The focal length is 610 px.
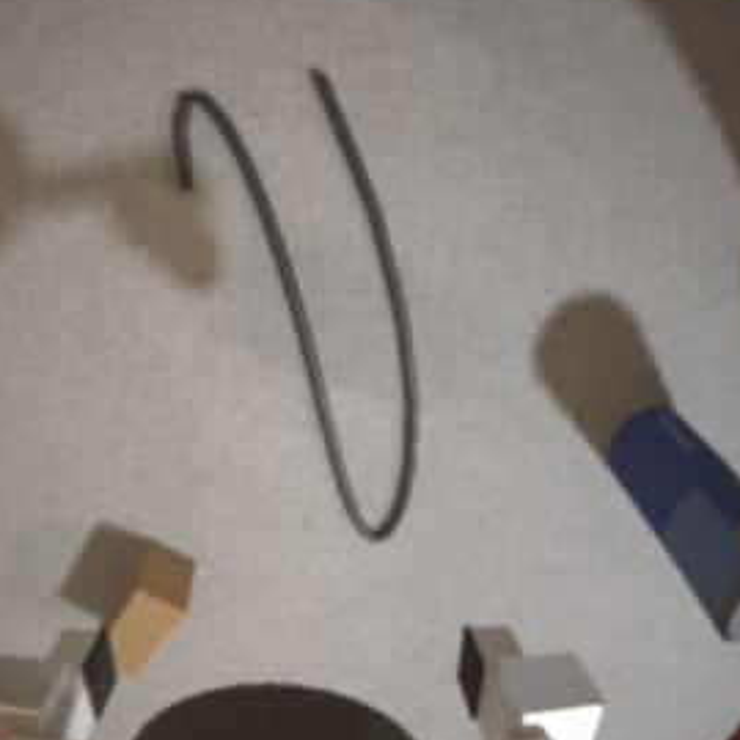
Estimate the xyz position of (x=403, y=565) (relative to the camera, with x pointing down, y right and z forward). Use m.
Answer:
(0.115, 0.021, 0.348)

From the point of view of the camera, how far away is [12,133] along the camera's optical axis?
22.6 cm

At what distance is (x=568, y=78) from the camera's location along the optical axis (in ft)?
0.808

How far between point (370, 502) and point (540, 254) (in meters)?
0.158

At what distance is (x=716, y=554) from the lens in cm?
22.3

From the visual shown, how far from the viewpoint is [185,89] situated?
0.231 metres

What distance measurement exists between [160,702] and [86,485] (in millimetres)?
202

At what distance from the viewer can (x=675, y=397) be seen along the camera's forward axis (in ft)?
1.051

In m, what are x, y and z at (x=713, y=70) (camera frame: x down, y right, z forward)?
(-0.153, 0.171, 0.247)

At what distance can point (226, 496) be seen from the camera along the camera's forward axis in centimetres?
31.5

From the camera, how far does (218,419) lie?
295 millimetres

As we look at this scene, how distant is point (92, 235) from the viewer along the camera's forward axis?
0.251m
